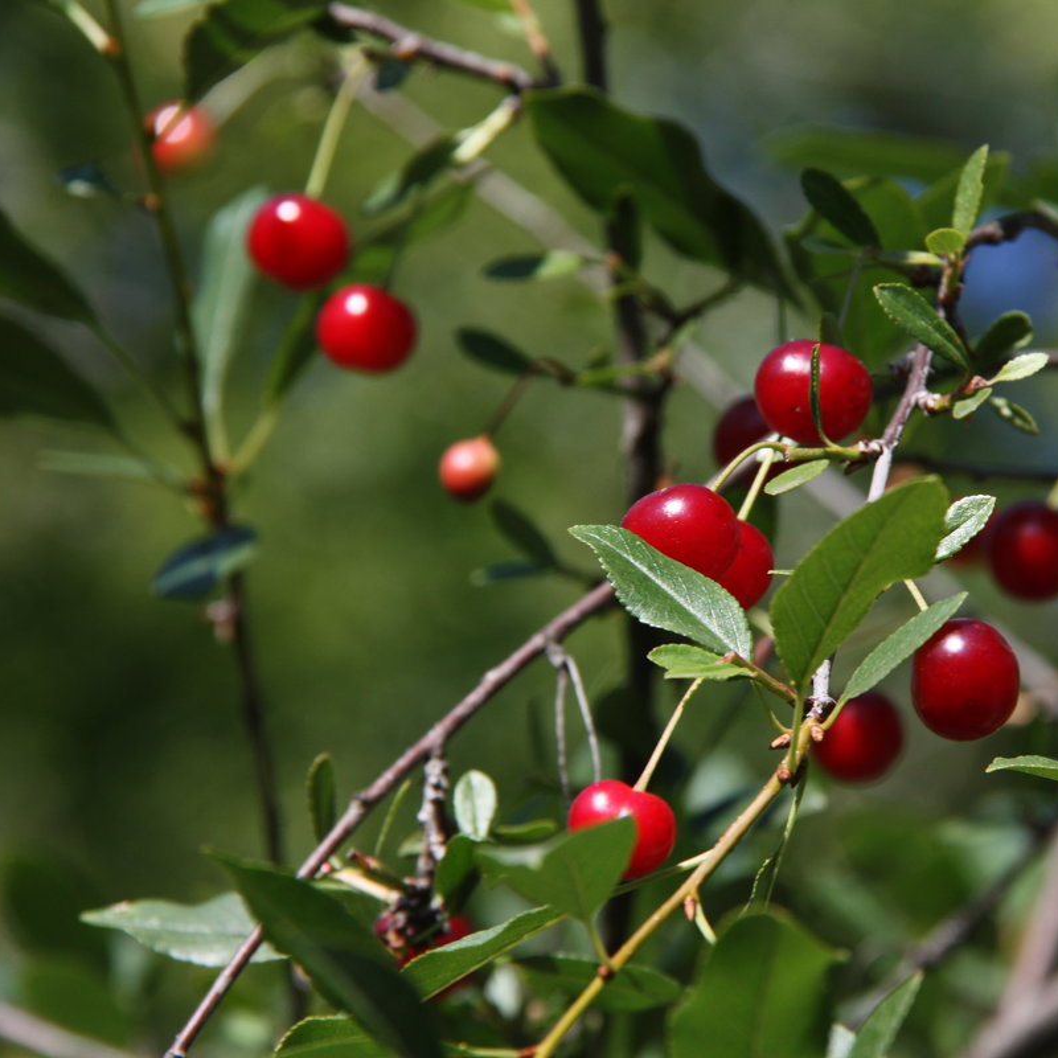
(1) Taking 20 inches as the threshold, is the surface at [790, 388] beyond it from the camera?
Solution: No
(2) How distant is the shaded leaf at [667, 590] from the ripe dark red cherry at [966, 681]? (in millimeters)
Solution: Approx. 40 millimeters
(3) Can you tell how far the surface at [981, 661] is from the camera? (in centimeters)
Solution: Approx. 24.1 centimeters
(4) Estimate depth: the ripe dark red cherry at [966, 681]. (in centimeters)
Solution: Approx. 24.1 centimeters
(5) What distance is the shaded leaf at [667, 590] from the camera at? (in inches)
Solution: Approx. 9.1 inches
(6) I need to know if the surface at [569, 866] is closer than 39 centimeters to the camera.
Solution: Yes
